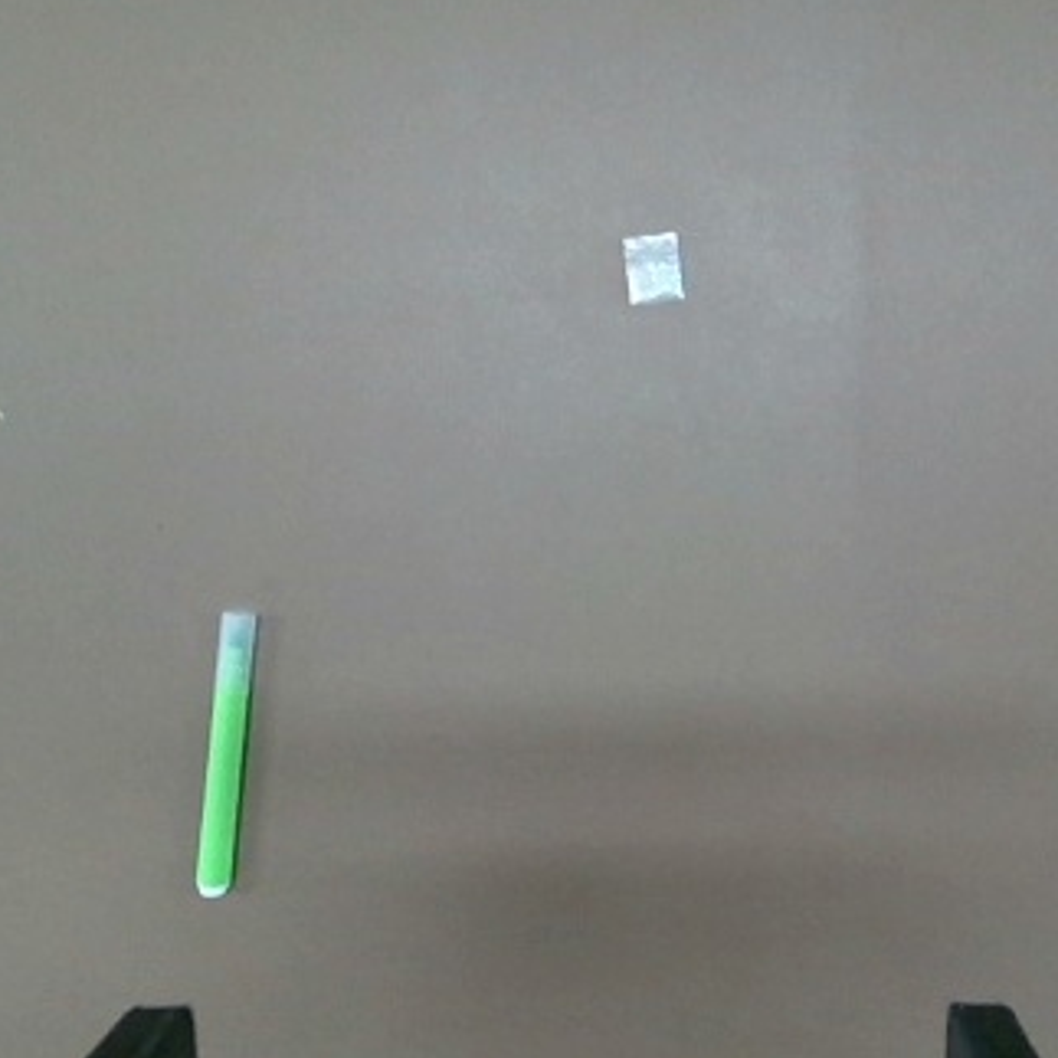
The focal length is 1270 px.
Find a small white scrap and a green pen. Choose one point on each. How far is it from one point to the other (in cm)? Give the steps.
Small white scrap: pixel (650, 257), depth ~ 56.6 cm
Green pen: pixel (240, 627), depth ~ 57.9 cm
Gap across the image ~ 25.0 cm
Depth gap = 57.9 - 56.6 = 1.3 cm
Distance = sqrt(gap across the image**2 + depth gap**2) = sqrt(25.0**2 + 1.3**2) = 25.0 cm
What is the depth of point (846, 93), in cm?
55.8
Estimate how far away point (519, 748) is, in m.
0.583
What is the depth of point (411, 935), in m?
0.590
